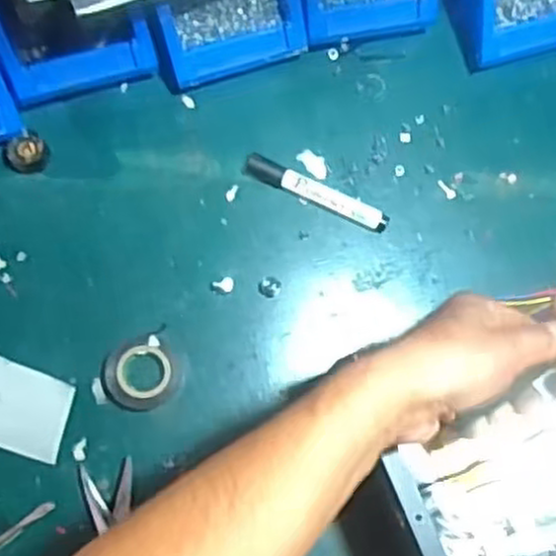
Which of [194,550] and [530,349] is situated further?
[530,349]

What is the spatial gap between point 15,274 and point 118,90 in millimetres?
177

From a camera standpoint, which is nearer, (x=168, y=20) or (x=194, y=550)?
(x=194, y=550)

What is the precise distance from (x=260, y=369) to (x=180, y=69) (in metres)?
0.25

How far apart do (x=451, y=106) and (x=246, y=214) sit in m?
0.21

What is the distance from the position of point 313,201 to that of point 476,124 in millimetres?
165

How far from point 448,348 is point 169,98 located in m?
0.37

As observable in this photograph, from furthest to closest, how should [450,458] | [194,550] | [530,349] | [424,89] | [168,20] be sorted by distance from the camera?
[424,89]
[168,20]
[450,458]
[530,349]
[194,550]

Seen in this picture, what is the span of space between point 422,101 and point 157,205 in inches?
9.80

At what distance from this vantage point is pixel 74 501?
1.990 feet

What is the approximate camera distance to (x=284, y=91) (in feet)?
2.21

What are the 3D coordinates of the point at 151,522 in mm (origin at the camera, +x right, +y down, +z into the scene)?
(-54, 105, 322)

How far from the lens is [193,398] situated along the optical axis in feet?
2.04

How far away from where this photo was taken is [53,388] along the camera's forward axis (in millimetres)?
617

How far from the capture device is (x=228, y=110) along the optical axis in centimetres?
66.7

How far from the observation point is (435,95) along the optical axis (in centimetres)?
67.5

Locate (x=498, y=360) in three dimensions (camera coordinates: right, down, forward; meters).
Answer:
(0.123, 0.046, 0.411)

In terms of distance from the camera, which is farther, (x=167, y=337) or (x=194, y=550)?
(x=167, y=337)

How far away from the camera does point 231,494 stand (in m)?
0.34

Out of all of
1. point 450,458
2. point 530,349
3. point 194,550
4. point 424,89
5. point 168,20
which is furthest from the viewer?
point 424,89

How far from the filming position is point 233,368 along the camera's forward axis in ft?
2.06

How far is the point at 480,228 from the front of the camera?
66.0 cm

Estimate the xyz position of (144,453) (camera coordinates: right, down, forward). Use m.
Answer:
(-0.106, 0.141, 0.606)
